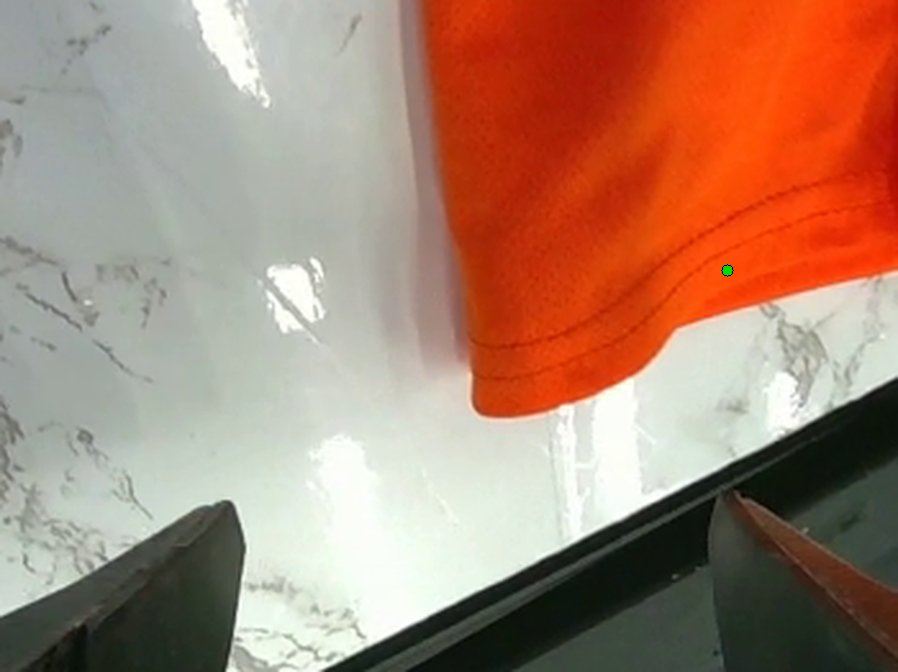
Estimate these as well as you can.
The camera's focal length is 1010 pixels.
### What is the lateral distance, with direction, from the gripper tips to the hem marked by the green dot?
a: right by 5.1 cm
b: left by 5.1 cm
a

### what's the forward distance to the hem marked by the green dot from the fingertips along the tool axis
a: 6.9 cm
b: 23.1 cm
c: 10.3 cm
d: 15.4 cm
a

